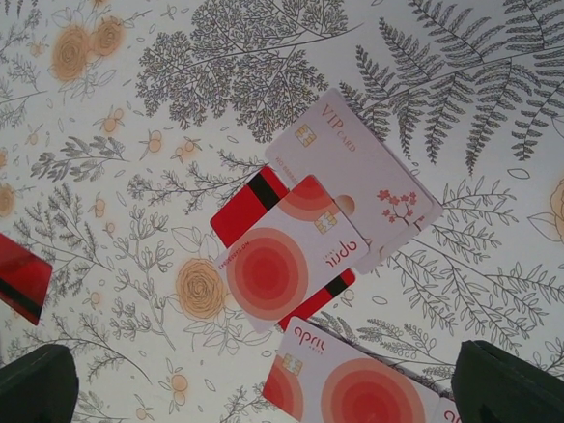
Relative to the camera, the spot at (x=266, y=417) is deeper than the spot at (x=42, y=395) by 16 cm.
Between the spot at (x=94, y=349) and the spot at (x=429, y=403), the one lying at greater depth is the spot at (x=94, y=349).
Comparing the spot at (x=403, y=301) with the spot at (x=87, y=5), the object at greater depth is the spot at (x=87, y=5).
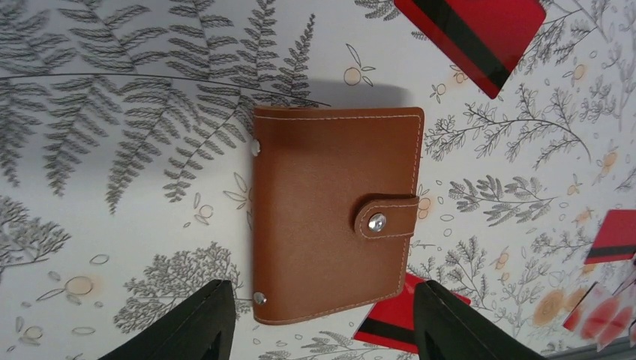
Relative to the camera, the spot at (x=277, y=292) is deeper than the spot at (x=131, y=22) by 4 cm.
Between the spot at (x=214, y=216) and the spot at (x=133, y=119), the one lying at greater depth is the spot at (x=214, y=216).
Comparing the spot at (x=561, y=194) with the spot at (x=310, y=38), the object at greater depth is the spot at (x=561, y=194).
